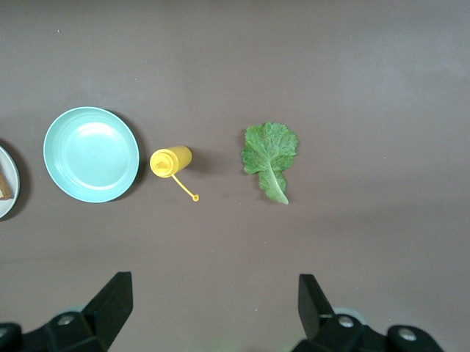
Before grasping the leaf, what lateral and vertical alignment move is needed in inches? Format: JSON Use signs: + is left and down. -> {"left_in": -3.1, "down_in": -2.3}
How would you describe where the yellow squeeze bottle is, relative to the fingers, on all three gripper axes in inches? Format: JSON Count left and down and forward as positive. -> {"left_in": 3.9, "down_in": -2.0, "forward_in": 11.8}
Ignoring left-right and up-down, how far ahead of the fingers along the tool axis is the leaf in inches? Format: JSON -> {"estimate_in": 16.9}
